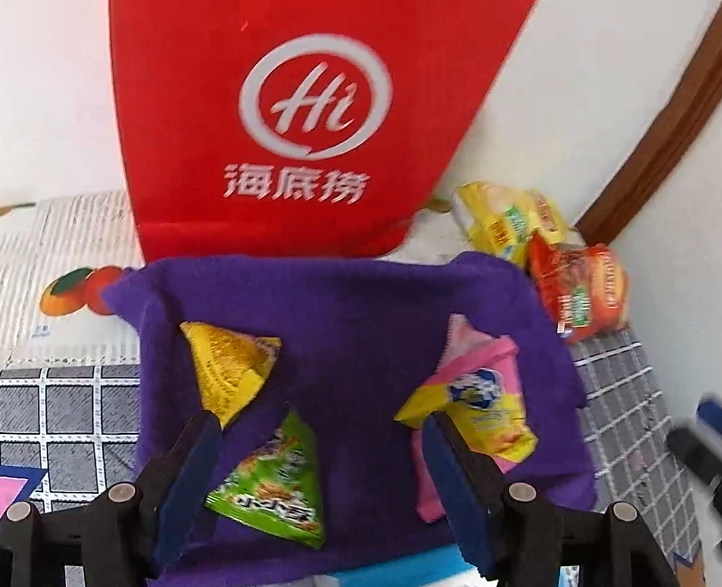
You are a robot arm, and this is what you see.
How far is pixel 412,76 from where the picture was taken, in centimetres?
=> 19.1 cm.
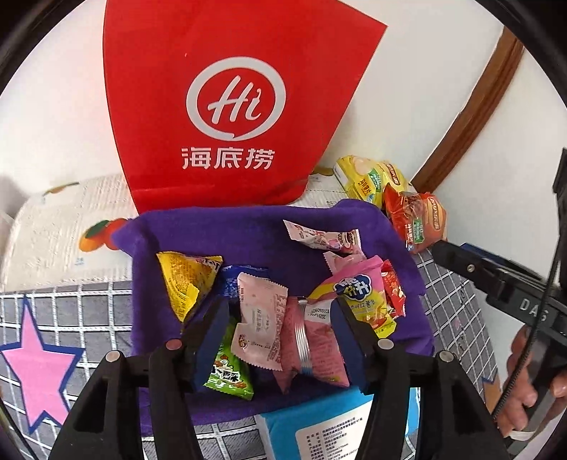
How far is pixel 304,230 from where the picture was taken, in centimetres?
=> 26.1 cm.
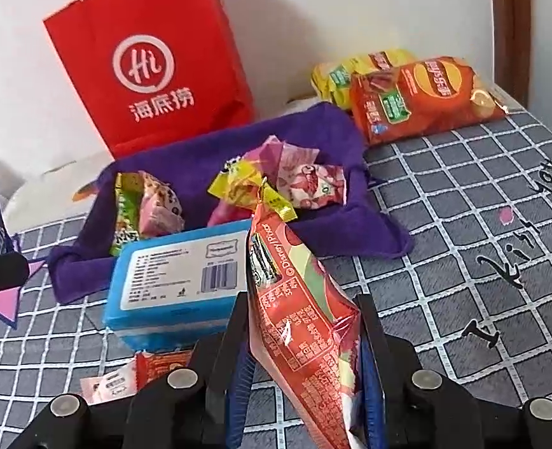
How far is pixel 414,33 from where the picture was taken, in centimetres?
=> 57.7 cm.
